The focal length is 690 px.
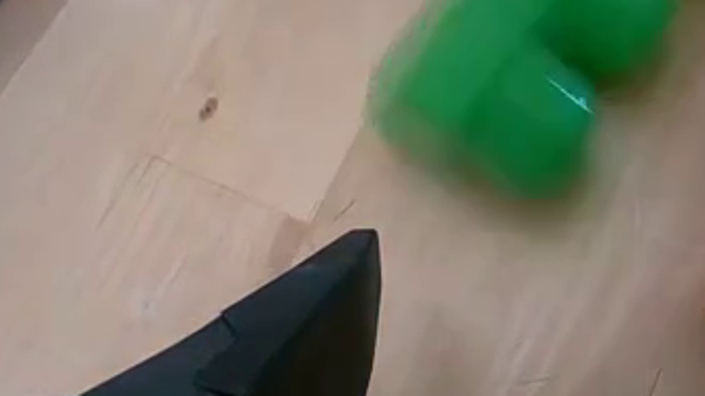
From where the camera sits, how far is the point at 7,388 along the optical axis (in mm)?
164

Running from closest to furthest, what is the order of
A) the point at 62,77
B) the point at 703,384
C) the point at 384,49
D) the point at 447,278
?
the point at 703,384 < the point at 447,278 < the point at 384,49 < the point at 62,77

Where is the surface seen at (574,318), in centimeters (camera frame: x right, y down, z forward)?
(4.5, 2.4, 13.5)

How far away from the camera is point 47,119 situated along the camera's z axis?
18.5cm

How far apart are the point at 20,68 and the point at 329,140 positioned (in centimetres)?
8.9

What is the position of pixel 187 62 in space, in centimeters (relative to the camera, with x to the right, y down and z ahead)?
(-4.1, -3.5, 18.0)

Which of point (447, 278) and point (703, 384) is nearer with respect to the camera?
point (703, 384)

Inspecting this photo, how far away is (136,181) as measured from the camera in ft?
0.566

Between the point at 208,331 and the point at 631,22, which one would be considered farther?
the point at 631,22

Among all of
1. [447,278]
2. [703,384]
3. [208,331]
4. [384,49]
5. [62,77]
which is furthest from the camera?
[62,77]

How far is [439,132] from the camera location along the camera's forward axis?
0.132 metres

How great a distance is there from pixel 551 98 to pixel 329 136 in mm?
57

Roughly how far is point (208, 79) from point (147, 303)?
0.056 metres

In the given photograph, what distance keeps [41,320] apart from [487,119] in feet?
0.360

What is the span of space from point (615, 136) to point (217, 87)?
9.7 cm

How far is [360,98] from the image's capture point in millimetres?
164

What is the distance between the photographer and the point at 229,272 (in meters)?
0.159

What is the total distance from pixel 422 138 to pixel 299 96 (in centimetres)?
3.8

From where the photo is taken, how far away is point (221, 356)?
6.9 cm

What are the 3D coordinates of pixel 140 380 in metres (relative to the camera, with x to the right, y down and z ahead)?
(-0.018, 0.016, 0.066)

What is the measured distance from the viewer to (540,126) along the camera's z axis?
0.126m

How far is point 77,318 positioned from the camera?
165 mm

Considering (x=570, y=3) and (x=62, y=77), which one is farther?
(x=62, y=77)
